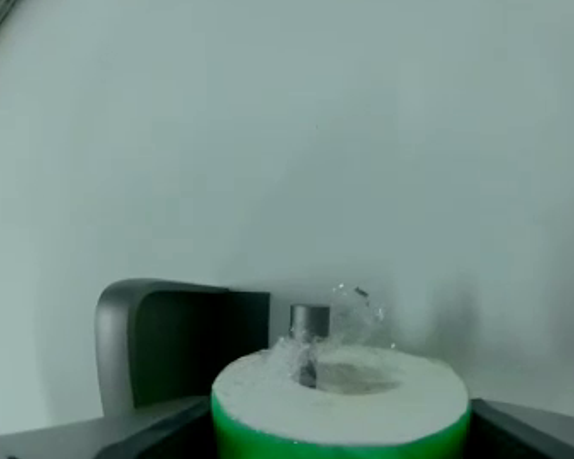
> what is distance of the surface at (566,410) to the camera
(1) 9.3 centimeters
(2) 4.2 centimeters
(1) 9.3 centimeters
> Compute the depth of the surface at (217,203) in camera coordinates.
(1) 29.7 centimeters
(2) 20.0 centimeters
(2) 20.0 centimeters
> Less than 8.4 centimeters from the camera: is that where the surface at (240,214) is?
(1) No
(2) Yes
(1) No
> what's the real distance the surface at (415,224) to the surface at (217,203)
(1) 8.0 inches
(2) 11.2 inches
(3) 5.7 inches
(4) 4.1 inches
(3) 5.7 inches
